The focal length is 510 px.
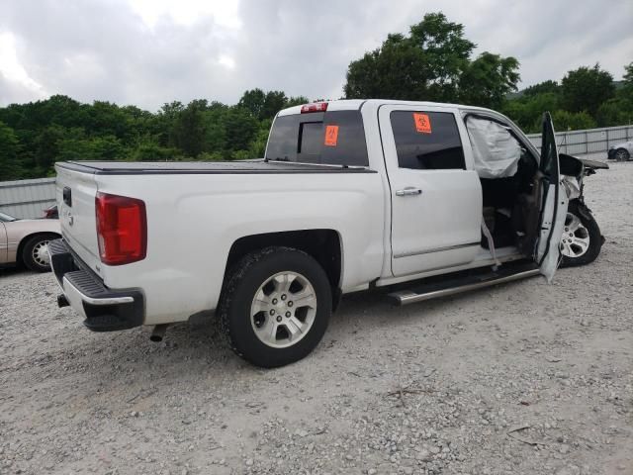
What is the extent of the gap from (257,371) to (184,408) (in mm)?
587

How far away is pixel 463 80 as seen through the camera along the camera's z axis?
4075cm

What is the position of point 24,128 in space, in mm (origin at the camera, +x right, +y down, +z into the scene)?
(-27992, -10467, 48469)

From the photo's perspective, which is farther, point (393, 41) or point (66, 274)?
point (393, 41)

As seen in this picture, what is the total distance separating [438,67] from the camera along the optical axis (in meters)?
41.2

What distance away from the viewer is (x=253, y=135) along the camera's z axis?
154 feet

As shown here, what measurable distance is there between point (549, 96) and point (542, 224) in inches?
2579

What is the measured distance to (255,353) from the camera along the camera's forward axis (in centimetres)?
342

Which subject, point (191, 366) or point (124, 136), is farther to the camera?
point (124, 136)

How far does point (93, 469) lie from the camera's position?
2617 mm

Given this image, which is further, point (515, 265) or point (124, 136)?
point (124, 136)

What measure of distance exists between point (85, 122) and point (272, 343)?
51.8 metres

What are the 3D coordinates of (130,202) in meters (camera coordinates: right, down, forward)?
(-1.07, -0.20, 2.89)

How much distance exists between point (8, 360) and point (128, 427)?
1.75 m

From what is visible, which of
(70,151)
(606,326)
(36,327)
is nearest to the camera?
(606,326)

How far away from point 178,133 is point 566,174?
37567mm

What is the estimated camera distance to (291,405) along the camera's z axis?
3141 mm

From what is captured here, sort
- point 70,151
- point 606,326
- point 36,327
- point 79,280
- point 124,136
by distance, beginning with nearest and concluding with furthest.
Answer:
point 79,280 → point 606,326 → point 36,327 → point 70,151 → point 124,136

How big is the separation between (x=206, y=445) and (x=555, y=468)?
70.5 inches

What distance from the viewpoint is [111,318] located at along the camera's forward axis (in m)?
3.02

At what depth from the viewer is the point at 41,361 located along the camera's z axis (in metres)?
4.01

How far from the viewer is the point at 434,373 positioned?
3.44 metres

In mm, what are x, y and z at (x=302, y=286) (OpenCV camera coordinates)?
(-103, 351, 3627)
